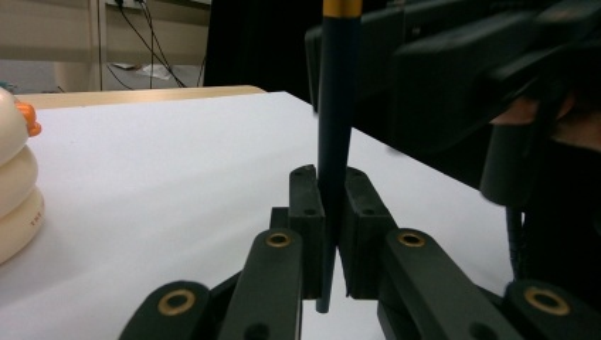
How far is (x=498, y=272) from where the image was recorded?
332mm

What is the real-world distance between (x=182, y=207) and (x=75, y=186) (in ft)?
0.303

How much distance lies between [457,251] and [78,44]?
1.683m

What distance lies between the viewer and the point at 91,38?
138.0 centimetres

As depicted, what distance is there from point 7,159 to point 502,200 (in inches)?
10.69

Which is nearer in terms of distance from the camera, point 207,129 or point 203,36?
point 207,129

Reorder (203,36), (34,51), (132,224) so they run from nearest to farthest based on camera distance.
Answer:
1. (132,224)
2. (34,51)
3. (203,36)

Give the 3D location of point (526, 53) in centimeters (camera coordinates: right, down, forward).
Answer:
(6.1, -3.2, 8.2)

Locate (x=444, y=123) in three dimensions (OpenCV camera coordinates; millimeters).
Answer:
(32, -10, 68)

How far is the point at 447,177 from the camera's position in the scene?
51.7 centimetres

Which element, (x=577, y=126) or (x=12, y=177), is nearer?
(x=577, y=126)

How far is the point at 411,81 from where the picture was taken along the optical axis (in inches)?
2.65

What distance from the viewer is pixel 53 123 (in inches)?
13.42

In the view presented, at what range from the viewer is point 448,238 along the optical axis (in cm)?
36.4

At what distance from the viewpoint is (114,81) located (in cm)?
197.9

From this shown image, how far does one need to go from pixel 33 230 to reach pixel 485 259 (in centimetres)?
41.7

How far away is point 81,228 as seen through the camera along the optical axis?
0.766 ft
